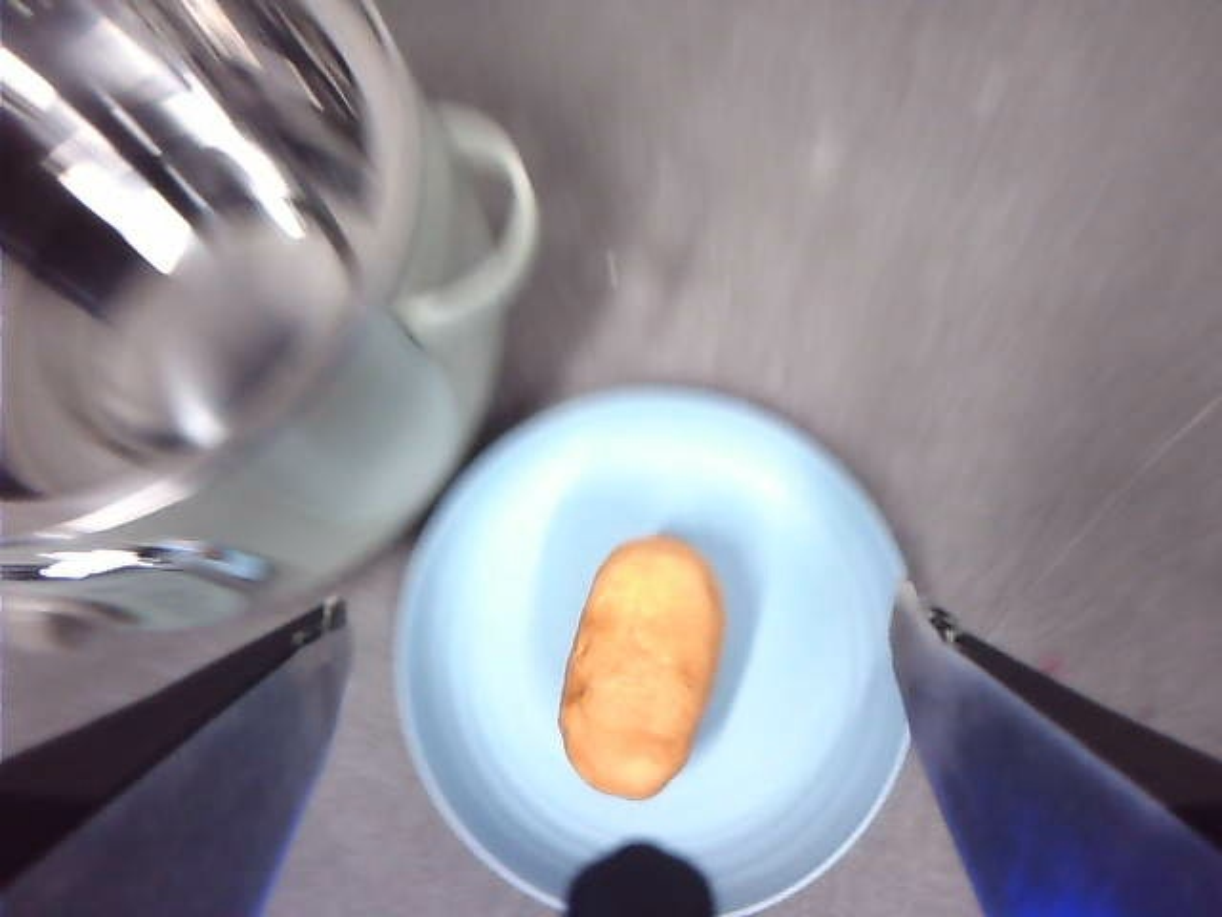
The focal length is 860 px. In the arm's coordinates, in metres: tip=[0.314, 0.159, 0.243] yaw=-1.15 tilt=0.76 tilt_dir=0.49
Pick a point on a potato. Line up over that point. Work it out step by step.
Potato: at (642, 661)
Going straight down, the gripper lands at: (652, 723)
Offset right in the picture ~ -0.003 m
Offset up in the picture ~ 0.020 m
Picture right, in the arm's axes = (cos(yaw), sin(yaw)) = (cos(-1.15), sin(-1.15)) = (0.408, -0.913)
Picture up, in the arm's axes = (-sin(yaw), cos(yaw)) = (0.913, 0.408)
Move = offset right * picture right + offset up * picture up = -0.003 * (0.408, -0.913) + 0.020 * (0.913, 0.408) = (0.017, 0.011) m
Target = tip + move = (0.314, 0.159) + (0.017, 0.011) = (0.331, 0.170) m
Distance to move = sqrt(0.017**2 + 0.011**2) = 0.02025 m
Lined up before moving (within 0.02 m)? 0.02025 >= 0.02, so no
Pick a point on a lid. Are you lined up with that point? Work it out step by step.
Lid: at (172, 270)
Going straight down, the gripper lands at: (652, 723)
Offset right in the picture ~ -0.224 m
Offset up in the picture ~ 0.203 m
Picture right, in the arm's axes = (cos(yaw), sin(yaw)) = (cos(-1.15), sin(-1.15)) = (0.408, -0.913)
Picture up, in the arm's axes = (-sin(yaw), cos(yaw)) = (0.913, 0.408)
Move = offset right * picture right + offset up * picture up = -0.224 * (0.408, -0.913) + 0.203 * (0.913, 0.408) = (0.094, 0.287) m
Target = tip + move = (0.314, 0.159) + (0.094, 0.287) = (0.408, 0.446) m
Distance to move = sqrt(0.094**2 + 0.287**2) = 0.302 m
Lined up (within 0.02 m)? 0.302 >= 0.02, so no
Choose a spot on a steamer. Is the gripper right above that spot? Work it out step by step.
Steamer: at (382, 440)
Going straight down, the gripper lands at: (652, 723)
Offset right in the picture ~ -0.093 m
Offset up in the picture ~ 0.091 m
Picture right, in the arm's axes = (cos(yaw), sin(yaw)) = (cos(-1.15), sin(-1.15)) = (0.408, -0.913)
Picture up, in the arm's axes = (-sin(yaw), cos(yaw)) = (0.913, 0.408)
Move = offset right * picture right + offset up * picture up = -0.093 * (0.408, -0.913) + 0.091 * (0.913, 0.408) = (0.045, 0.122) m
Target = tip + move = (0.314, 0.159) + (0.045, 0.122) = (0.359, 0.281) m
Distance to move = sqrt(0.045**2 + 0.122**2) = 0.130 m
Lined up (within 0.02 m)? 0.130 >= 0.02, so no
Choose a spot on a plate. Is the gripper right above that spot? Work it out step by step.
Plate: at (820, 574)
Going straight down, the gripper lands at: (652, 723)
Offset right in the picture ~ 0.068 m
Offset up in the picture ~ 0.064 m
Picture right, in the arm's axes = (cos(yaw), sin(yaw)) = (cos(-1.15), sin(-1.15)) = (0.408, -0.913)
Picture up, in the arm's axes = (-sin(yaw), cos(yaw)) = (0.913, 0.408)
Move = offset right * picture right + offset up * picture up = 0.068 * (0.408, -0.913) + 0.064 * (0.913, 0.408) = (0.086, -0.036) m
Target = tip + move = (0.314, 0.159) + (0.086, -0.036) = (0.400, 0.123) m
Distance to move = sqrt(0.086**2 + (-0.036)**2) = 0.093 m
Lined up (within 0.02 m)? 0.093 >= 0.02, so no
